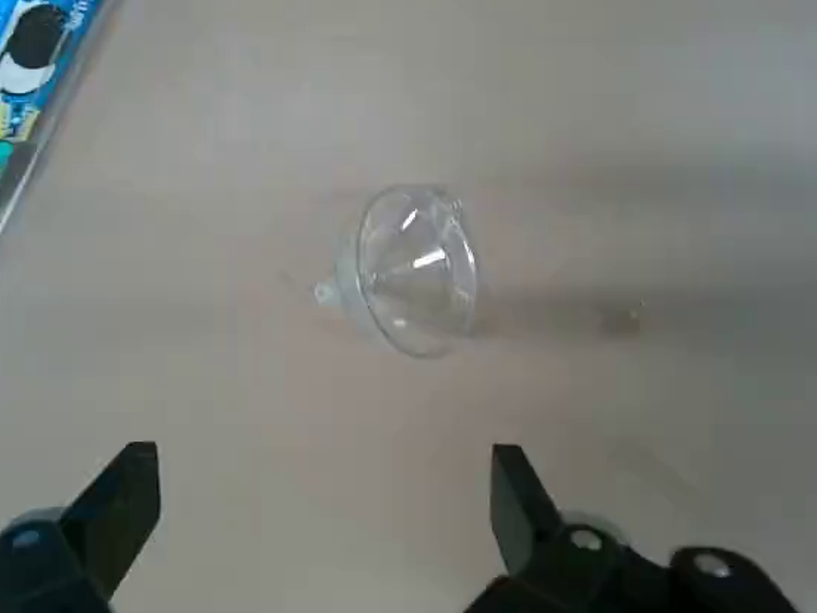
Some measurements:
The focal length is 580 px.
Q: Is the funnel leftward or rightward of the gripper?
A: Relative to the gripper, the funnel is on the right.
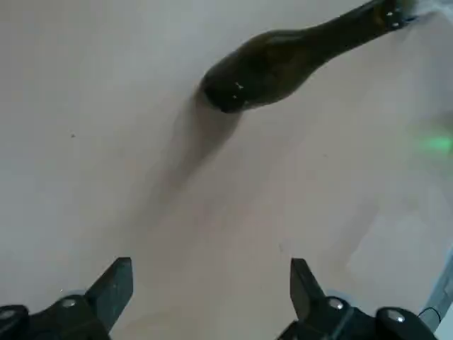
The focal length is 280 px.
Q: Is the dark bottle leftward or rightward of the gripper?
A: Relative to the gripper, the dark bottle is on the right.
